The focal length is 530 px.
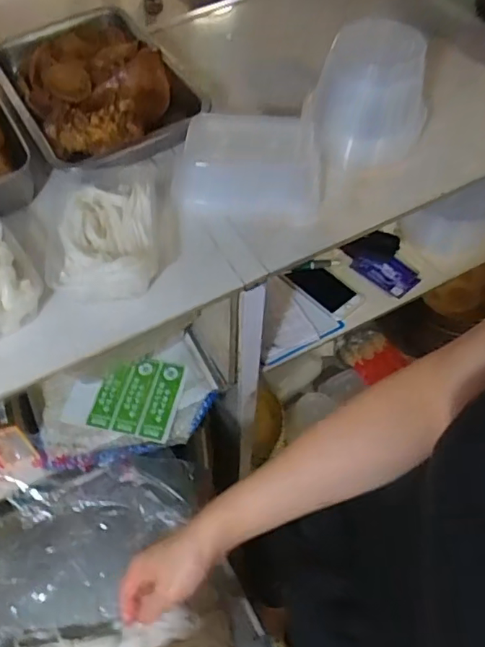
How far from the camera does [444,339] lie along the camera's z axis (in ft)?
4.370

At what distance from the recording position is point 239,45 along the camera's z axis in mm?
906

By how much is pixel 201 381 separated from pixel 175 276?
223 mm

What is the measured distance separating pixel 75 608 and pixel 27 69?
2.316 ft

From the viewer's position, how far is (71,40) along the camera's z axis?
0.741 m

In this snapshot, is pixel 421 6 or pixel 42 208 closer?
pixel 42 208

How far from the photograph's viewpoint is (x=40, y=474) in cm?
66.4

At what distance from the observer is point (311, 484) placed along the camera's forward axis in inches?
16.99

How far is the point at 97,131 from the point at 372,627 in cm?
58.2

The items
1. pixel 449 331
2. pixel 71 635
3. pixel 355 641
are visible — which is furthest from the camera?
pixel 449 331

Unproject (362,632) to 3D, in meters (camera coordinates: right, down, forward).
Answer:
(0.089, 0.231, 0.391)

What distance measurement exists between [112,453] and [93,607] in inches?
7.34

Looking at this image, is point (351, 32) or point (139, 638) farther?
point (351, 32)

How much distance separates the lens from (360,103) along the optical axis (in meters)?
0.618

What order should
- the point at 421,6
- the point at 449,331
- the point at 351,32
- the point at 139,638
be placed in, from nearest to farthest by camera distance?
the point at 139,638 → the point at 351,32 → the point at 421,6 → the point at 449,331

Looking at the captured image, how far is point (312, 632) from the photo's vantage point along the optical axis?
438 mm

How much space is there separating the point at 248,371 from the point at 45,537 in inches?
13.53

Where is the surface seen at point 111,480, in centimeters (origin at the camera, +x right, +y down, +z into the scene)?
(-17.0, 20.4, 66.3)

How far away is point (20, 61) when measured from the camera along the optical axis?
0.735 meters

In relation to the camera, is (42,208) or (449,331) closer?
(42,208)

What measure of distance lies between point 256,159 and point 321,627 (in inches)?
18.18

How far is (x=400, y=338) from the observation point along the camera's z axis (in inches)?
53.14

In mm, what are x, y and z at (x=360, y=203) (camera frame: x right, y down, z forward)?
(129, -131, 627)
